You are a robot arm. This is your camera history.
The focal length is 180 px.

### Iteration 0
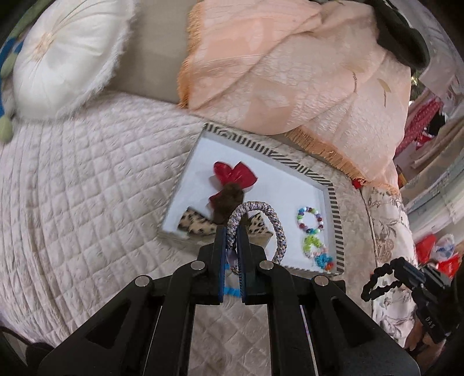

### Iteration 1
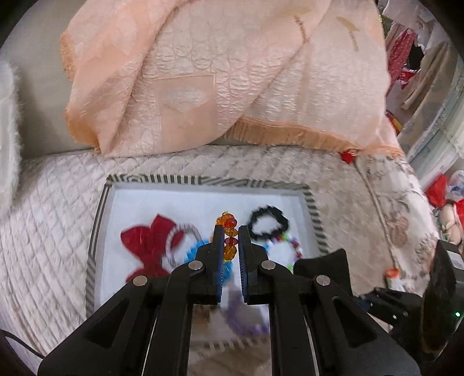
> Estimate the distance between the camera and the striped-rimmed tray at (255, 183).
27.9 cm
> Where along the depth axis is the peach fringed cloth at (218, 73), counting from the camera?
22.3 cm
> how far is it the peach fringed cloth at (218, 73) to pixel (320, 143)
29.6 cm
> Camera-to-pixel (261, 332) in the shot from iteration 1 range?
18.0 cm
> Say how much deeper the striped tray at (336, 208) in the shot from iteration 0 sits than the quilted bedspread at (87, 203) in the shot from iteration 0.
14.9 cm
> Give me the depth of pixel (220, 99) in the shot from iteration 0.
38.0 cm
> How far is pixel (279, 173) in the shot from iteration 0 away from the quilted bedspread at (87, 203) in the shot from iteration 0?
37.1 cm
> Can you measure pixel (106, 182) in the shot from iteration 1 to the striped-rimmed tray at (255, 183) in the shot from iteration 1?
23.1 cm
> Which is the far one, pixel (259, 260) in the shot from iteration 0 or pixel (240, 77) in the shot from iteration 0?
pixel (240, 77) in the shot from iteration 0
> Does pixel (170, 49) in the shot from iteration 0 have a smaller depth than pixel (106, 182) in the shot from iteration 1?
no
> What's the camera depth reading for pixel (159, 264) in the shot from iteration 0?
20.5 cm
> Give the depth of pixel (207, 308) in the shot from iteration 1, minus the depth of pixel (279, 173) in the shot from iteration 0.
-19.3 cm
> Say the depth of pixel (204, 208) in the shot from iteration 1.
26.8 cm
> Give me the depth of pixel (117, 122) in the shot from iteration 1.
24.2 cm
